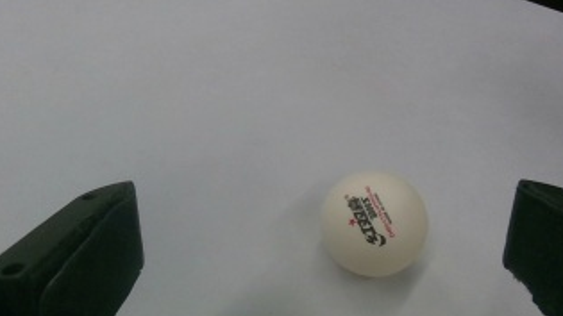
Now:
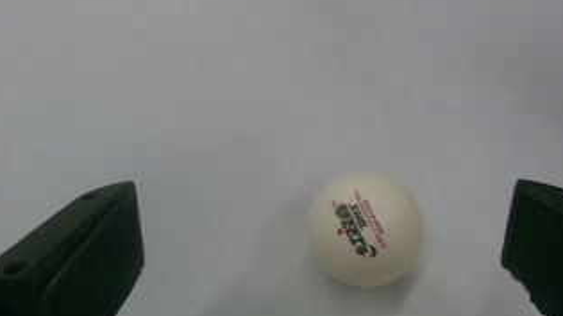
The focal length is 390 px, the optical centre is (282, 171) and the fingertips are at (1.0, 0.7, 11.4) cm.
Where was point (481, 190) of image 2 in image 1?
[482, 193]
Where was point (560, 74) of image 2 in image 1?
[556, 89]
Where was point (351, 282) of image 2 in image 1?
[360, 272]
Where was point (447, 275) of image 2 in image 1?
[450, 271]
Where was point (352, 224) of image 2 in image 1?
[363, 215]
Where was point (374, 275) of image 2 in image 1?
[383, 264]
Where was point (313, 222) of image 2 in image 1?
[325, 216]
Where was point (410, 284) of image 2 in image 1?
[415, 277]
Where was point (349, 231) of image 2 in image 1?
[361, 221]
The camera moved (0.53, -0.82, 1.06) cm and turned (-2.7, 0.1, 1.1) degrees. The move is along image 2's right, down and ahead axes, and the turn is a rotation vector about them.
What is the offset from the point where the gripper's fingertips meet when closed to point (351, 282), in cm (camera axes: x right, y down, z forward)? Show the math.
In image 1: (360, 272)
Lens distortion: small
Corrected for the turn = (360, 272) rotated by (2.7, -0.1, -1.1) degrees = (360, 251)
Shift in y = 251 - 282 = -31 px
Pixels from centre = 251 - 171 = 80 px
Depth = (focal length · move down - pixels from centre · move ahead) / shift = (390 · (-0.82) - 80 · 1.06) / (-31) = (-319.8 - 84.8) / (-31) = -404.6 / (-31) = 13.1 cm
Right of the camera = (x - centre x) · depth / focal length = (351 - 282) · 13.1 / 390 = 2.3 cm
Down from the camera = (y - centre y) · depth / focal length = (282 - 171) · 13.1 / 390 = 3.7 cm
From the fingertips = (right, down, depth) - fingertips = (2.3, 3.7, 13.1) - (1.0, 0.7, 11.4) = (1.3, 3.0, 1.7) cm
Is that point where the fingertips would close? no
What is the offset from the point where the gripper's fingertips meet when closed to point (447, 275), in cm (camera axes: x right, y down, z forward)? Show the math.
In image 1: (450, 271)
Lens distortion: small
Corrected for the turn = (450, 271) rotated by (2.7, -0.1, -1.1) degrees = (449, 248)
Shift in y = 248 - 275 = -27 px
Pixels from centre = 248 - 171 = 77 px
Depth = (focal length · move down - pixels from centre · move ahead) / shift = (390 · (-0.82) - 77 · 1.06) / (-27) = (-319.8 - 81.62) / (-27) = -401.42 / (-27) = 14.9 cm
Right of the camera = (x - centre x) · depth / focal length = (447 - 282) · 14.9 / 390 = 6.3 cm
Down from the camera = (y - centre y) · depth / focal length = (275 - 171) · 14.9 / 390 = 4.0 cm
From the fingertips = (right, down, depth) - fingertips = (6.3, 4.0, 14.9) - (1.0, 0.7, 11.4) = (5.3, 3.3, 3.5) cm
Is that point where the fingertips would close? no
